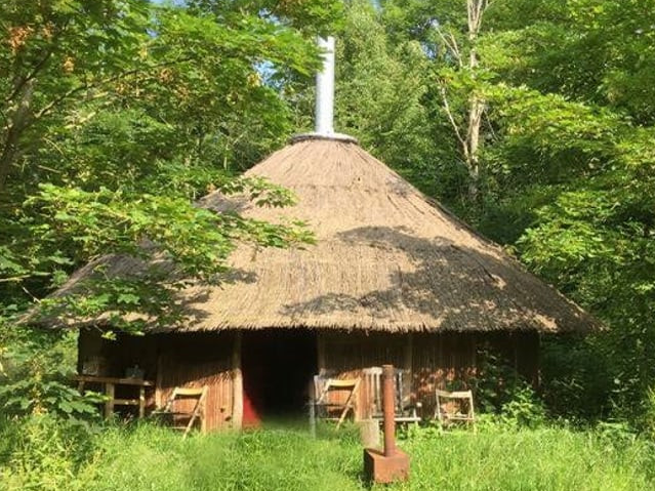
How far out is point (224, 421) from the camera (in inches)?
415

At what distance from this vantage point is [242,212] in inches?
484

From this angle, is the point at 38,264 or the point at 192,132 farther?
the point at 192,132

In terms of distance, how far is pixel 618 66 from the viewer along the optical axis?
360 inches

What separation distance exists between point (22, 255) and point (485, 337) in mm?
7164

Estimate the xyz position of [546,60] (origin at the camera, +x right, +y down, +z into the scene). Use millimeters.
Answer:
(3134, -2637, 10034)

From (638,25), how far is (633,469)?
197 inches

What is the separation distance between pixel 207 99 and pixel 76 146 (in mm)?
2312

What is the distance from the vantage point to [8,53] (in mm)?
5974

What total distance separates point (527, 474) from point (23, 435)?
4.52 meters

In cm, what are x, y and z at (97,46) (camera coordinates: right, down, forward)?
(-193, -167, 600)

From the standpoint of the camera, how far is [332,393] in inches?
419

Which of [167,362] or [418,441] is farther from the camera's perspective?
[167,362]

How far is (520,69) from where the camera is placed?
11674 millimetres

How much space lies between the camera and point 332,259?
11.0 meters

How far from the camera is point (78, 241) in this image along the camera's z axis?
660 cm

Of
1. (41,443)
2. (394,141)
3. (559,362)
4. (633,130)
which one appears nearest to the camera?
(41,443)

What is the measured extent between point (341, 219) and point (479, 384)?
3.60 metres

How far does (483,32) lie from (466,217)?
5.47 metres

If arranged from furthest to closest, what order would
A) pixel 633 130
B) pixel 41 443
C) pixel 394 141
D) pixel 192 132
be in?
pixel 394 141 > pixel 192 132 > pixel 633 130 > pixel 41 443

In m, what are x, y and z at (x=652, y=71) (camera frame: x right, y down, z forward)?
(3.72, -1.99, 8.00)

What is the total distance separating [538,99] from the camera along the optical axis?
7933 mm
